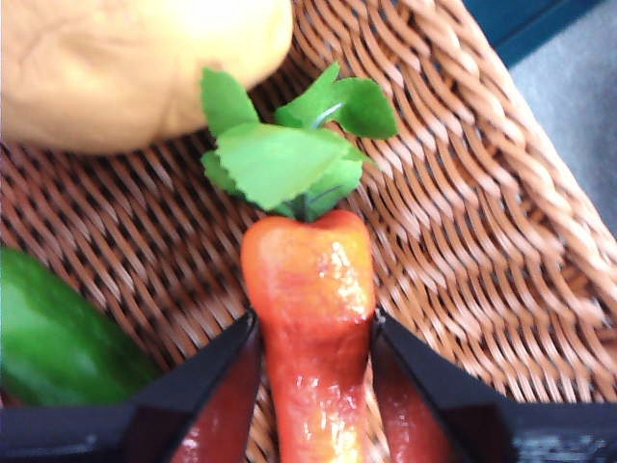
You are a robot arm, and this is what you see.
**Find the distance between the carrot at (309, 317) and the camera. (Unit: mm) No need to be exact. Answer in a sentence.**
The estimated depth of the carrot at (309, 317) from the camera is 110 mm.

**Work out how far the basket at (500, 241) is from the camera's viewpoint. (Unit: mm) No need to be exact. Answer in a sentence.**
The camera is separated from the basket at (500, 241) by 133 mm.

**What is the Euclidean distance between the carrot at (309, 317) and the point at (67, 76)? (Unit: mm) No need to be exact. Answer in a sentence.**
The carrot at (309, 317) and the point at (67, 76) sit about 81 mm from each other.

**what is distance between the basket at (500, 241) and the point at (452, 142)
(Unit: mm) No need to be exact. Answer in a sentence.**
Taking depth into account, the basket at (500, 241) and the point at (452, 142) are 34 mm apart.

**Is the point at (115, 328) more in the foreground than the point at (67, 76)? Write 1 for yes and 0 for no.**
0

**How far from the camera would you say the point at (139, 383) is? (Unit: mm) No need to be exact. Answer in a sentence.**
The point at (139, 383) has a depth from the camera of 126 mm.

